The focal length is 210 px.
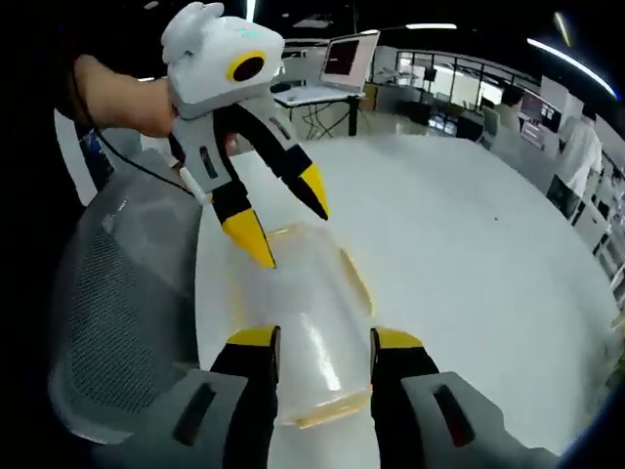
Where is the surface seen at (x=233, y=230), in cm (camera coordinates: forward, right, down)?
(13.1, -5.8, -0.5)

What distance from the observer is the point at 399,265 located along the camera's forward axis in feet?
0.900

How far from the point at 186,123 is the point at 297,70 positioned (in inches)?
214.02

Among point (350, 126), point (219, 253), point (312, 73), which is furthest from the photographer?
point (312, 73)

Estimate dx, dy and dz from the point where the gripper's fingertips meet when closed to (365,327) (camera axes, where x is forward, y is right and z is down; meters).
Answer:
(0.087, 0.040, 0.046)

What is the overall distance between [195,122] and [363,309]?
24.7 centimetres

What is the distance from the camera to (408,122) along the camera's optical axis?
3.681m

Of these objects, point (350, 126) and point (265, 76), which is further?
point (350, 126)

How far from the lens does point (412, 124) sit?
3.606 metres

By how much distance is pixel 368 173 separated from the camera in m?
0.457

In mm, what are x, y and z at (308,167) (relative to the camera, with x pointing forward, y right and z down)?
(170, -11, -60)

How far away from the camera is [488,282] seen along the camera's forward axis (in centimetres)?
24.1

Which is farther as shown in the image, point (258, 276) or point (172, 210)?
point (172, 210)

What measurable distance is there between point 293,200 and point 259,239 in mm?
249

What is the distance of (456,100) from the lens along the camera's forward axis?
3145 millimetres

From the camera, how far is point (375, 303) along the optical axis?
0.773 feet

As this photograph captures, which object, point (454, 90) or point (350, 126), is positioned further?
point (454, 90)

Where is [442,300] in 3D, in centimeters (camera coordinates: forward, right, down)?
(23.0, 16.1, 8.2)

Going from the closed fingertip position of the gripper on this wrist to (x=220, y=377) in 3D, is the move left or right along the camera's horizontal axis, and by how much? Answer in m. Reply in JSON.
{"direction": "left", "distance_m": 0.047}

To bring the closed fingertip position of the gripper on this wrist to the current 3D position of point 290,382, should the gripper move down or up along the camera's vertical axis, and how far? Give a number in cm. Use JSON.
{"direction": "down", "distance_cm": 9.1}

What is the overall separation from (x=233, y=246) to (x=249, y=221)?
189 millimetres

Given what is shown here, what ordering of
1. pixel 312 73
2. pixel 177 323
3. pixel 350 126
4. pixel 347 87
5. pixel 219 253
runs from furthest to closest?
pixel 312 73
pixel 350 126
pixel 347 87
pixel 219 253
pixel 177 323

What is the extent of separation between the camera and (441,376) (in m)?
0.051

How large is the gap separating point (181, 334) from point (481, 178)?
81.9 centimetres

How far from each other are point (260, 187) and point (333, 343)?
34.1 cm

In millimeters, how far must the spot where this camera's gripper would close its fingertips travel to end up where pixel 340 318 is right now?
103

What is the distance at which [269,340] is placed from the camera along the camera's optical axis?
8.9 cm
